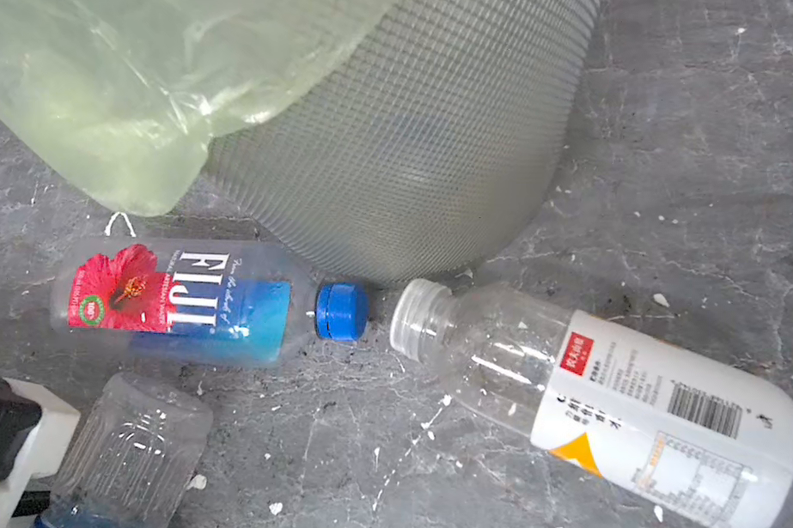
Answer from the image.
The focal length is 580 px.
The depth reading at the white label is 25 cm.
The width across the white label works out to 6 cm.
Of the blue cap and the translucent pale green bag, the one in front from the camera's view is the translucent pale green bag.
